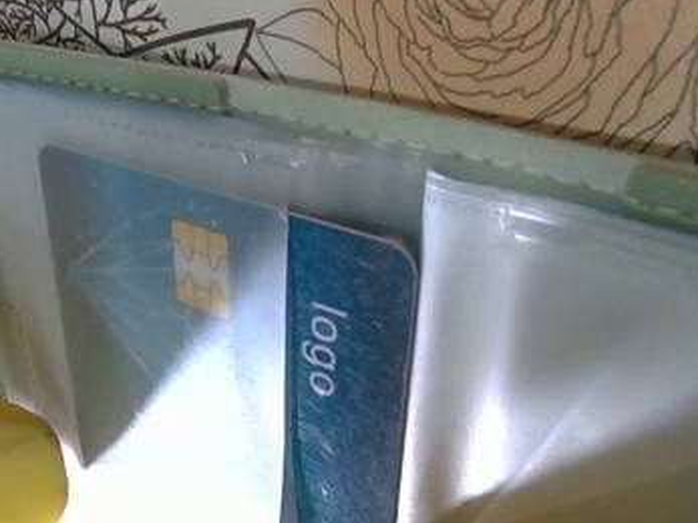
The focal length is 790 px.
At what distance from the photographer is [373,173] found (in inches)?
3.12

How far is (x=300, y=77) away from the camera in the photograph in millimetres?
84

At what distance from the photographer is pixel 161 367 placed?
108 millimetres

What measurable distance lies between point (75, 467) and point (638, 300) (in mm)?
104

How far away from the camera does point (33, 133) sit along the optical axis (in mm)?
109

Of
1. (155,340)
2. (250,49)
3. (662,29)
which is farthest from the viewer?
(155,340)

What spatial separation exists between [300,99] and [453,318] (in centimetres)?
2.8

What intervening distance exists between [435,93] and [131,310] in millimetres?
55

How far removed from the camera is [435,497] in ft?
0.287

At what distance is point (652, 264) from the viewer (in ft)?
0.220

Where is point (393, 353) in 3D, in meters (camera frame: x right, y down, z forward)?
(0.005, 0.010, 0.083)

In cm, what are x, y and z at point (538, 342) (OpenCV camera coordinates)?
(1.8, 0.8, 7.5)

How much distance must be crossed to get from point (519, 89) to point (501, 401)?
3.0 centimetres

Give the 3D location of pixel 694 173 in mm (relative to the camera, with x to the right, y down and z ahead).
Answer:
(28, -7, 65)

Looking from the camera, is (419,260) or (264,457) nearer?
(419,260)

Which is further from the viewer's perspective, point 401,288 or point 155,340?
point 155,340

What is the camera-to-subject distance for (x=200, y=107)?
0.091 m

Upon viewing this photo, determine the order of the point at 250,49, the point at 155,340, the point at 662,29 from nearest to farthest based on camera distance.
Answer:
1. the point at 662,29
2. the point at 250,49
3. the point at 155,340

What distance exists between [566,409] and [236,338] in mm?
41

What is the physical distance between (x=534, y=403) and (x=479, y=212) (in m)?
0.019

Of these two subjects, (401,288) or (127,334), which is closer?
(401,288)

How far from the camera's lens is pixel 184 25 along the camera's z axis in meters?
0.091

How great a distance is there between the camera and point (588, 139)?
7.0 centimetres
